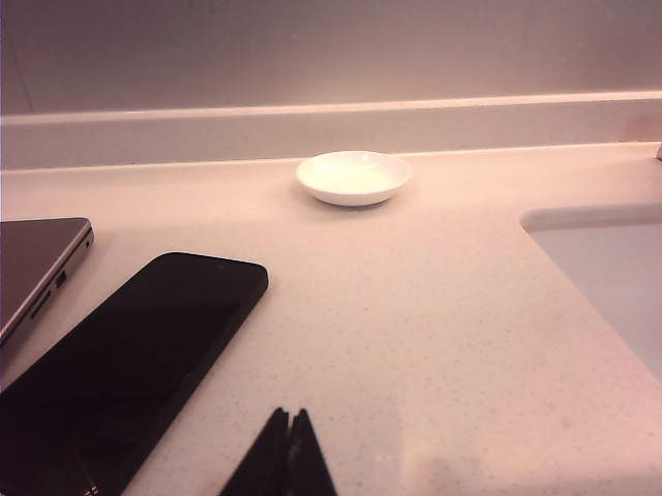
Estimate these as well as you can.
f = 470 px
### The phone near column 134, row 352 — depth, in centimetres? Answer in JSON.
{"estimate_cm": 23.7}

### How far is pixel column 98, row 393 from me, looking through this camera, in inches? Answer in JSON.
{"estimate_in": 8.4}

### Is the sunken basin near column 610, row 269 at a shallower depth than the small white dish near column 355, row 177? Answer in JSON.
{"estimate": true}

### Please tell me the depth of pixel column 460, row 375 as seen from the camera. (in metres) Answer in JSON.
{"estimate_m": 0.233}

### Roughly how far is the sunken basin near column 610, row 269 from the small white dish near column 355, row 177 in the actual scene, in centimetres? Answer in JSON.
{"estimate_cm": 22.2}

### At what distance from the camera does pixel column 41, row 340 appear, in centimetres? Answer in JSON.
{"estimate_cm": 25.8}

